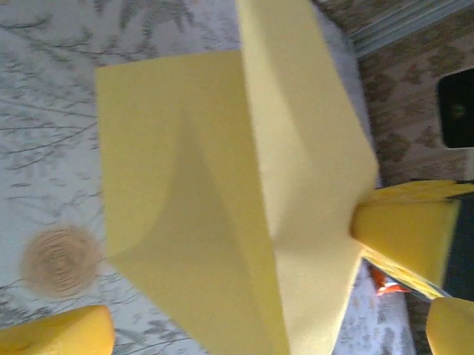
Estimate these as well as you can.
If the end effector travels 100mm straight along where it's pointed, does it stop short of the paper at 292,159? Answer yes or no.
no

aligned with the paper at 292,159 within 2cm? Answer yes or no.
no

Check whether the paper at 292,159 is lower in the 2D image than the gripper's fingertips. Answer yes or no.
no

